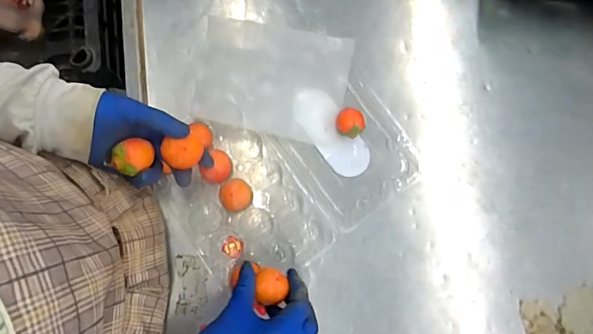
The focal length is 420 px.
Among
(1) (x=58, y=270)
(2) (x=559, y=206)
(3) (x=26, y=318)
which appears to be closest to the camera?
(3) (x=26, y=318)

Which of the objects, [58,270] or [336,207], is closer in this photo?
[58,270]

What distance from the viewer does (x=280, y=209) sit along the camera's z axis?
0.554m

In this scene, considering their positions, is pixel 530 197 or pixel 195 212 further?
pixel 530 197

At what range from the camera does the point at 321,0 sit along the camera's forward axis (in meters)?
0.598

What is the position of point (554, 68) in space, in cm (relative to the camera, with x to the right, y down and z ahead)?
(36.9, -14.3, 62.6)

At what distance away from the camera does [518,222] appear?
0.575 metres

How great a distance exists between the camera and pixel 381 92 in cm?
58.9

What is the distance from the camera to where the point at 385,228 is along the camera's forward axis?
0.563 metres

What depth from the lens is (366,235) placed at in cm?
55.9

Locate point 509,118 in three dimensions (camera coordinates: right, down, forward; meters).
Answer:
(0.291, -0.068, 0.600)

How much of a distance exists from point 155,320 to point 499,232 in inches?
17.21

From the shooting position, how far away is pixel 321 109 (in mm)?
568

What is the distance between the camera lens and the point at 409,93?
592mm

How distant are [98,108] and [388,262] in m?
0.395

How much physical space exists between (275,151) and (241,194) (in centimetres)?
7.3

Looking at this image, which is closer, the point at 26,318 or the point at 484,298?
the point at 26,318

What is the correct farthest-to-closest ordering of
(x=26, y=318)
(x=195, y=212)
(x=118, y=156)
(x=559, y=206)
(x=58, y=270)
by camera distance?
(x=559, y=206) → (x=195, y=212) → (x=118, y=156) → (x=58, y=270) → (x=26, y=318)

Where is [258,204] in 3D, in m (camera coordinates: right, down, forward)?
(-0.048, 0.046, 0.524)

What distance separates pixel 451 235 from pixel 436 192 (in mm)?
59

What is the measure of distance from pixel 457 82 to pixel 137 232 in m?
0.459

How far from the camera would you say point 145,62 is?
1.836ft

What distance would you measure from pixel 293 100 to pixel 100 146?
25.9 centimetres
